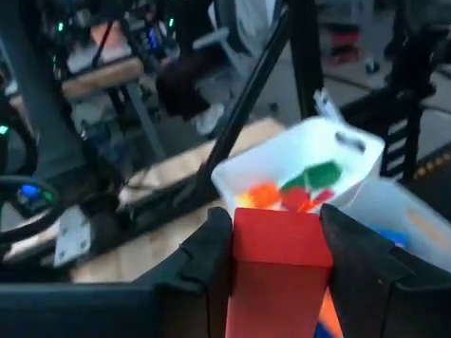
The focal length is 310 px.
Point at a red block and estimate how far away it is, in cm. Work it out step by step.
Position in the image: (284, 262)
Opposite edges: (234, 272), (328, 279)
Size in pixels = √((328 - 234)² + (279 - 272)²) = 94 px
True size ≈ 2.7 cm
Depth = focal length × true size / size in pixels = 310 × 2.7 / 94 = 8.9 cm
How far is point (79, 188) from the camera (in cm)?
39.1
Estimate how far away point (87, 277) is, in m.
0.42
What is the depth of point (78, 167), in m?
0.38
